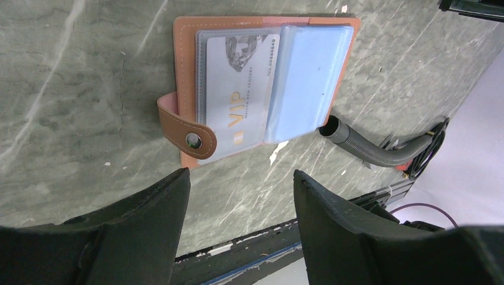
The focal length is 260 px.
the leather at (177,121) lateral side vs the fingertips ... left
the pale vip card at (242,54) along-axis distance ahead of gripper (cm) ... 6.3
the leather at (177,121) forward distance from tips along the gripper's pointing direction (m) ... 0.017
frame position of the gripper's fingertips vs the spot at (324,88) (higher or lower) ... lower
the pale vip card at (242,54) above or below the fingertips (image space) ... above
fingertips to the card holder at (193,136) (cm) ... 3.5
